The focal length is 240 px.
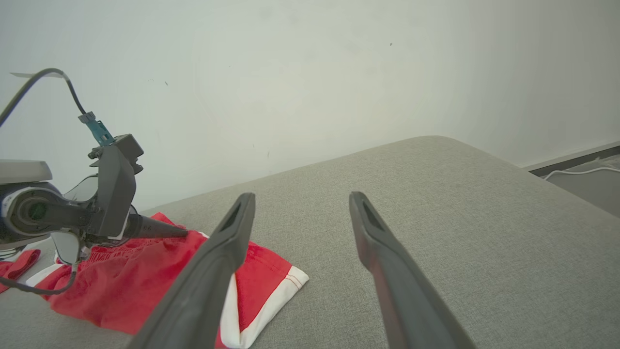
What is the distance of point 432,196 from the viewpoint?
34.3 centimetres

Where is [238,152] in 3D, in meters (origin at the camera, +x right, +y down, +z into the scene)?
(-0.195, -0.058, 0.661)

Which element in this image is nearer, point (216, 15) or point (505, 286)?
point (505, 286)

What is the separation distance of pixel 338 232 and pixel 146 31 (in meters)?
0.61

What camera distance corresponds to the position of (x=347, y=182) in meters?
0.41

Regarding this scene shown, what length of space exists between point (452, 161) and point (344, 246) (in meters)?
0.27

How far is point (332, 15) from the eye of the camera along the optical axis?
0.55 meters

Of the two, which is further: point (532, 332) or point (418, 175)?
point (418, 175)

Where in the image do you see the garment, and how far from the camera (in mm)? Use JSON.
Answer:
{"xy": [121, 286], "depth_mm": 276}

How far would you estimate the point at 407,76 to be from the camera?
24.85 inches

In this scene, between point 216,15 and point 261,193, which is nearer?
point 261,193

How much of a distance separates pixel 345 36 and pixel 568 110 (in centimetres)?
80.8

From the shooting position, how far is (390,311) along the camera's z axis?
0.06 meters

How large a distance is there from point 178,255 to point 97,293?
9.6cm

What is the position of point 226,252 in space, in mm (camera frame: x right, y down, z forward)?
(-28, 28, 82)

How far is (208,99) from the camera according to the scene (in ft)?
1.95

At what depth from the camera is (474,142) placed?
2.454ft

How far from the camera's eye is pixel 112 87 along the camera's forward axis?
55.8 cm
